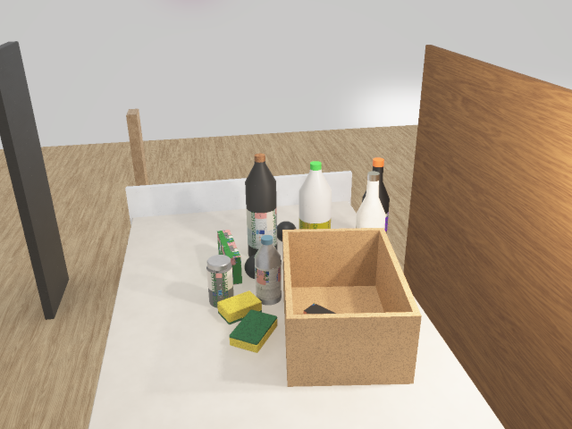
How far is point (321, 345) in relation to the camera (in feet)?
3.448

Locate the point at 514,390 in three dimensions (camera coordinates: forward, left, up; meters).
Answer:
(1.412, -0.603, -0.464)

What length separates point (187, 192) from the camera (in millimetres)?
1833

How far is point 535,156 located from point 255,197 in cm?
71.0

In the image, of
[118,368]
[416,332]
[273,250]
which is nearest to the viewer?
[416,332]

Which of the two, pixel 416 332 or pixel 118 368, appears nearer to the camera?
pixel 416 332

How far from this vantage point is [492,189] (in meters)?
1.437

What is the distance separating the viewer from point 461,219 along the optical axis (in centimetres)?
162.6

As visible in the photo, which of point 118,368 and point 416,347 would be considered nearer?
point 416,347

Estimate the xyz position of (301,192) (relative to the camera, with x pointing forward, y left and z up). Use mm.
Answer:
(1418, -42, 58)

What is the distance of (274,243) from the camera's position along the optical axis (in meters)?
1.557

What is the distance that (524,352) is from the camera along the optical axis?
135.3 centimetres

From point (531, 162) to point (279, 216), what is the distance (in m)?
0.840

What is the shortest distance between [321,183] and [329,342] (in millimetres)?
486

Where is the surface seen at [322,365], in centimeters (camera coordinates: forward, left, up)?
(107.3, -7.3, -30.5)

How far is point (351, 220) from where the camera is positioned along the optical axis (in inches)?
70.95

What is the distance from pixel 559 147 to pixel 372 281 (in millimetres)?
553

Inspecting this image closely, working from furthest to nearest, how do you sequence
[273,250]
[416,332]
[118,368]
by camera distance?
[273,250], [118,368], [416,332]

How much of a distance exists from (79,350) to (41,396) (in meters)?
0.308

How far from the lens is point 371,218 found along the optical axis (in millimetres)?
1374

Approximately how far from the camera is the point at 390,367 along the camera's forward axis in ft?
3.541

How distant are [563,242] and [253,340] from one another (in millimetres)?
714
